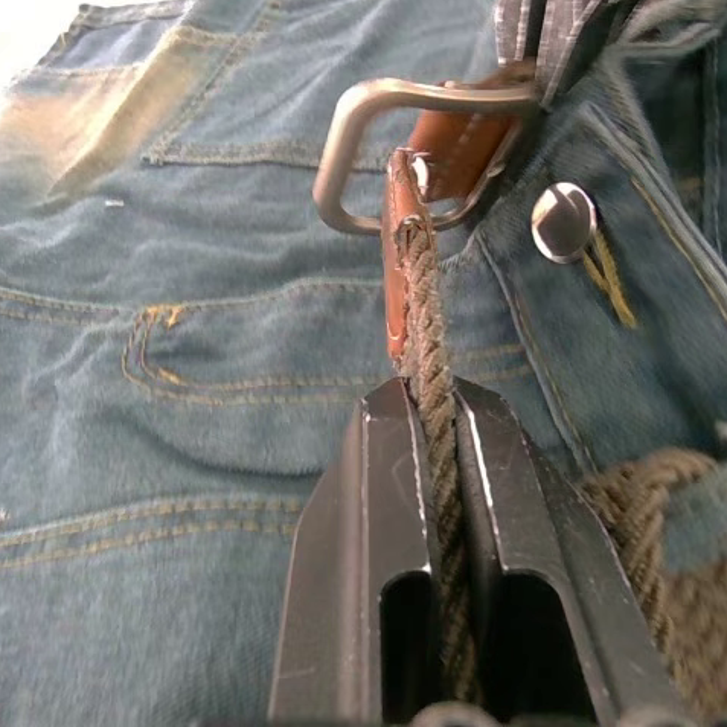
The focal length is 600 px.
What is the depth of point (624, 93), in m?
0.127
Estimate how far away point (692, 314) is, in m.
0.109
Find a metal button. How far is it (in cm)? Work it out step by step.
Pixel: (563, 220)
Endpoints: (542, 255), (583, 191)
Size in the image = sqrt((583 - 542)^2 + (255 - 191)^2) = 76 px
True size ≈ 1.6 cm
Depth = focal length * true size / size in the image = 600 * 1.6 / 76 = 12.6 cm
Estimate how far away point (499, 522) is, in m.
0.062
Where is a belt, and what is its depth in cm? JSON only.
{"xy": [425, 323], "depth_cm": 8.5}
